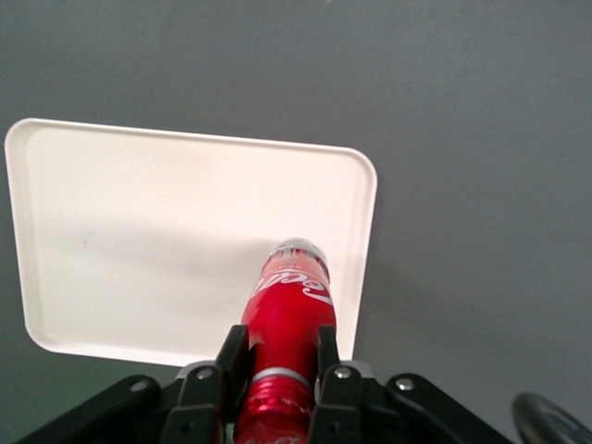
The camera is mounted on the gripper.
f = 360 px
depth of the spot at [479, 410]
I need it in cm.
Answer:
Maybe 41.4 cm.
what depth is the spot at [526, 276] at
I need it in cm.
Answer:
Depth: 37.9 cm.
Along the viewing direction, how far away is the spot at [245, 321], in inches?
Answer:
Around 6.6 in.
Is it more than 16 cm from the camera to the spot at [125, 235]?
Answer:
Yes
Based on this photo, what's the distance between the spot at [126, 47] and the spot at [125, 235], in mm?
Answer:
roughly 186 mm
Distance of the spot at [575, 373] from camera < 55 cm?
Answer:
Yes
